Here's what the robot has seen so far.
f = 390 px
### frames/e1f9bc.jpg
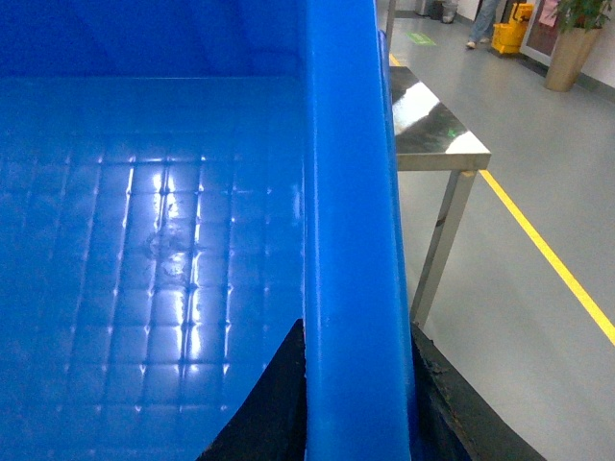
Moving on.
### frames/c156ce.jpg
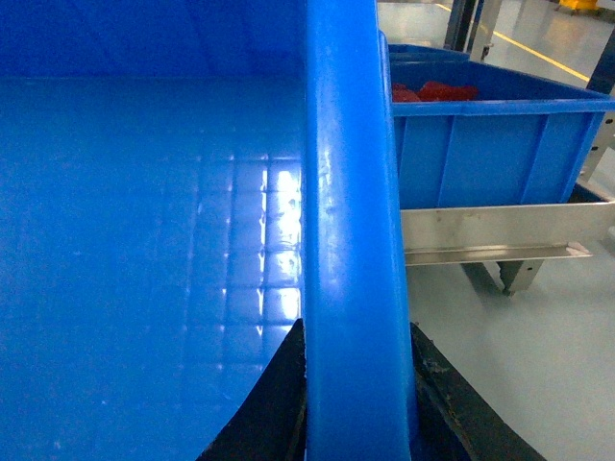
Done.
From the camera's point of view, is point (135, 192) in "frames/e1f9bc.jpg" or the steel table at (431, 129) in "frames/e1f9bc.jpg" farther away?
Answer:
the steel table at (431, 129) in "frames/e1f9bc.jpg"
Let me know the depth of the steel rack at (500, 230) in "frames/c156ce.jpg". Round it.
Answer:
0.63 meters
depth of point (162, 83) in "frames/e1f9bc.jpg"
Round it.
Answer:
0.27 meters
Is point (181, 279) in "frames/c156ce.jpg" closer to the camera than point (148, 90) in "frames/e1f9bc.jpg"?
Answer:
yes
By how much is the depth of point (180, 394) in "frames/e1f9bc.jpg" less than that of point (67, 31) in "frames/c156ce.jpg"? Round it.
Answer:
0.05 meters
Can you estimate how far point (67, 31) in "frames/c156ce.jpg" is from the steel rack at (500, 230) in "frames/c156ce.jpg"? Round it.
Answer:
0.61 meters
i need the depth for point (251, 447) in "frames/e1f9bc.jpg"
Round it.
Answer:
0.06 meters
